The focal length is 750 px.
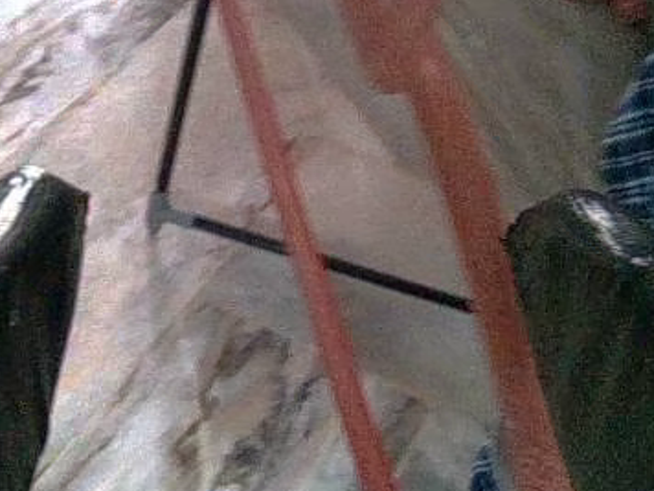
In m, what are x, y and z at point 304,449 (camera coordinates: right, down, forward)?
(-0.027, 0.226, 0.855)

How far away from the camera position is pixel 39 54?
39.36 inches

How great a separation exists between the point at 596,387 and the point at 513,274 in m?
0.03

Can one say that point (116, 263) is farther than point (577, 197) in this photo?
Yes

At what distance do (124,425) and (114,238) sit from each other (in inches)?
9.02

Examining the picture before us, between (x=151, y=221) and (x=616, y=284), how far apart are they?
2.861 feet

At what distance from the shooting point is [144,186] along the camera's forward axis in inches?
37.30

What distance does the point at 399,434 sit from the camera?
89.3 centimetres

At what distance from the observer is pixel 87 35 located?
3.398 feet

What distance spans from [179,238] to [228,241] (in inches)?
2.48

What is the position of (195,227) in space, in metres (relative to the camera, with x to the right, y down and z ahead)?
(-0.161, -0.022, 0.905)

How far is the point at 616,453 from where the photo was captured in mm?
80

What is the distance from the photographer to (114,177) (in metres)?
0.94

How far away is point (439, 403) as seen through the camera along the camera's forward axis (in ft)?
3.03

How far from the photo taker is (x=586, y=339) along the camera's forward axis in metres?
0.09

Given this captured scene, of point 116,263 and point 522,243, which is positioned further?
point 116,263

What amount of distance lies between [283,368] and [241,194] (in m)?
0.24

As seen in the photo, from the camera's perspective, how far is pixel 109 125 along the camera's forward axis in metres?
0.98

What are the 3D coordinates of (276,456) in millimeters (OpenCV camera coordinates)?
(-57, 232, 843)
